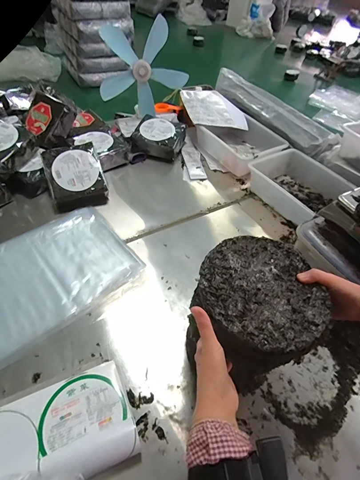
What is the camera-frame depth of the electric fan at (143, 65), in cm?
121.3
